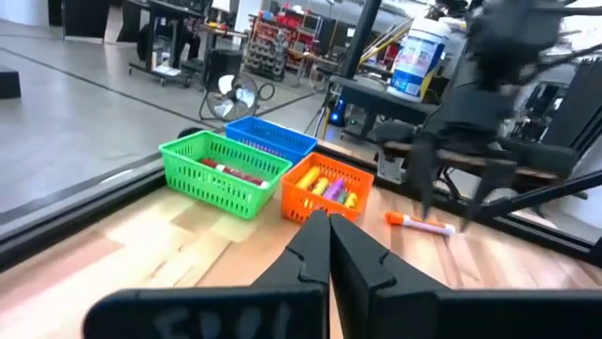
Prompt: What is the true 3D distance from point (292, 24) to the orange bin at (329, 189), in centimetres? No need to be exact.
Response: 472

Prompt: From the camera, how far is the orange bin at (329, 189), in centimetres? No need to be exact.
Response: 49

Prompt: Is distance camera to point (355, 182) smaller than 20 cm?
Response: no

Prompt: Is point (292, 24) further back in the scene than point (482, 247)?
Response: yes

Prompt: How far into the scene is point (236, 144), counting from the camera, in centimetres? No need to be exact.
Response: 47

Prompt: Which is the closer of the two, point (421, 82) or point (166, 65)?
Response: point (421, 82)

